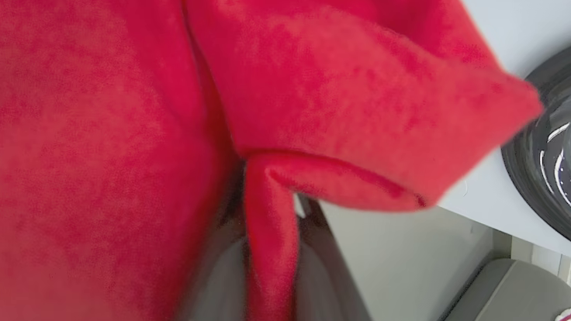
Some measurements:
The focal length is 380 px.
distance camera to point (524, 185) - 88.7 centimeters.
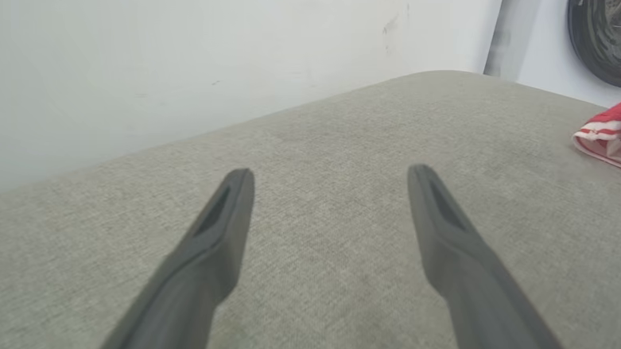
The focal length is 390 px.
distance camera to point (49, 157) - 41.2 centimeters.
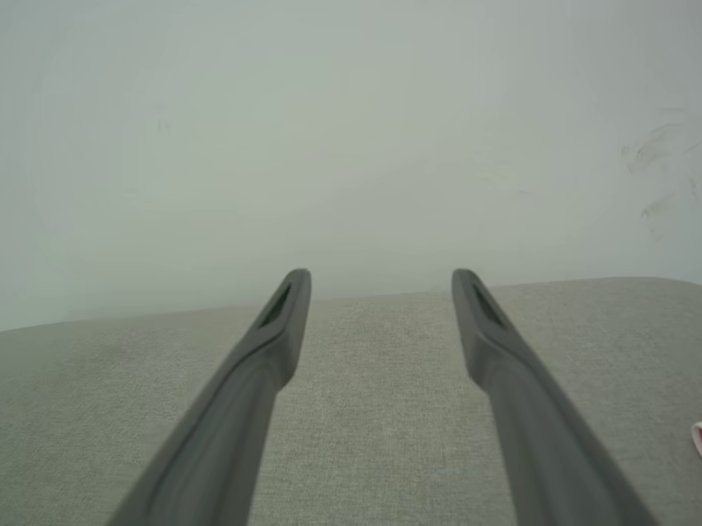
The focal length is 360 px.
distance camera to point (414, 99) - 51.2 centimeters.
